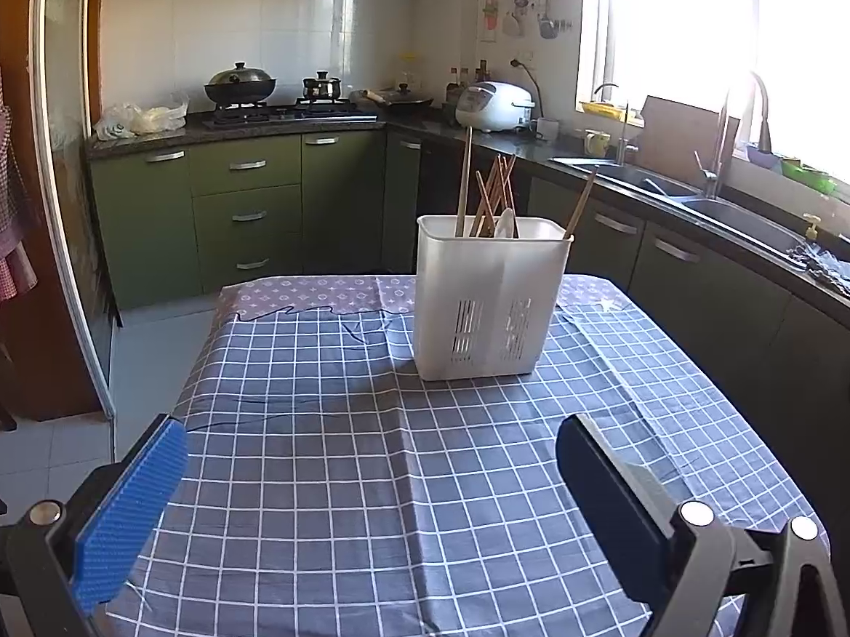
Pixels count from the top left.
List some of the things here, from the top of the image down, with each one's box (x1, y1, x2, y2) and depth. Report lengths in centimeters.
- small cooking pot: [204, 62, 276, 106]; 168.1 cm
- metal faucet: [694, 71, 771, 199]; 99.9 cm
- small cooking pot: [303, 71, 341, 102]; 192.0 cm
- white rice cooker: [454, 81, 534, 132]; 162.8 cm
- white plastic bag: [94, 94, 189, 140]; 157.2 cm
- wooden cutting board: [634, 95, 738, 188]; 119.9 cm
- white plastic container: [413, 215, 572, 380]; 41.0 cm

